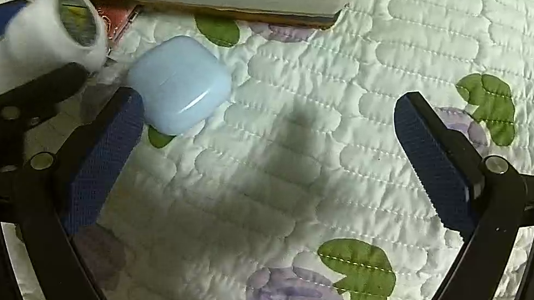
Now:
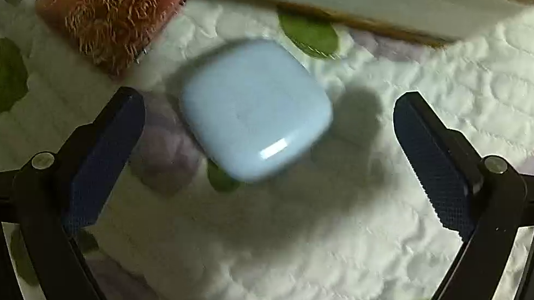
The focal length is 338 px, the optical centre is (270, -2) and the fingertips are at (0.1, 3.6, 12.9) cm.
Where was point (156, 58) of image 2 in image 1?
[114, 62]
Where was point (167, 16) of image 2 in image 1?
[119, 30]
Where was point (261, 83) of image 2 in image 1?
[180, 67]
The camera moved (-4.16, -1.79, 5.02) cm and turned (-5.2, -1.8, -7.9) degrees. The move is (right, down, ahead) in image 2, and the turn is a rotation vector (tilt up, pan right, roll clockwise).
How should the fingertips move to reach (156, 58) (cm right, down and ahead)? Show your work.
Same point in image 1: (114, 62)
Lens distortion: noticeable, but triangulation still works here
Corrected for the turn = (114, 62) rotated by (5.2, 1.8, 7.9) degrees = (123, 9)
Disparity in y = 9 - 58 = -49 px
Pixels from centre = 9 - (-2) = 11 px
Depth = (focal length · move down - pixels from centre · move ahead) / disparity = (338 · (-1.79) - 11 · 5.02) / (-49) = (-605.02 - 55.22) / (-49) = -660.24 / (-49) = 13.5 cm
Right of the camera ≈ -4.8 cm
Down from the camera ≈ 2.5 cm
From the fingertips = (right, down, depth) - fingertips = (-4.8, 2.5, 13.5) - (0.1, 3.6, 12.9) = (-4.9, -1.1, 0.6) cm
Would closing now pinch that exact spot? maybe
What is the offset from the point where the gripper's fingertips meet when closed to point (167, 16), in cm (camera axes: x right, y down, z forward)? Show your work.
Same point in image 1: (119, 30)
Lens distortion: noticeable, but triangulation still works here
Corrected for the turn = (119, 30) rotated by (5.2, 1.8, 7.9) degrees = (131, -21)
Disparity in y = -21 - 16 = -37 px
Pixels from centre = -21 - (-2) = -19 px
Depth = (focal length · move down - pixels from centre · move ahead) / disparity = (338 · (-1.79) - (-19) · 5.02) / (-37) = (-605.02 - (-95.38)) / (-37) = -509.64 / (-37) = 13.8 cm
Right of the camera = (x - centre x) · depth / focal length = (167 - 270) · 13.8 / 338 = -4.2 cm
Down from the camera = (y - centre y) · depth / focal length = (16 - (-2)) · 13.8 / 338 = 0.7 cm
From the fingertips = (right, down, depth) - fingertips = (-4.2, 0.7, 13.8) - (0.1, 3.6, 12.9) = (-4.3, -2.9, 0.9) cm
Would closing now pinch that exact spot? no
